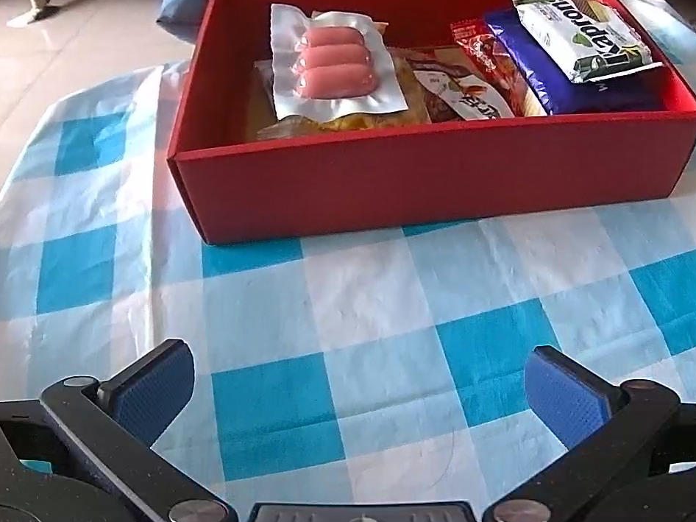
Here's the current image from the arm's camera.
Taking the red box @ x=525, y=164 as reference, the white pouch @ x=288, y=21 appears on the left side in the photo.
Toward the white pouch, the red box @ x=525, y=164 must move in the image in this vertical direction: up.
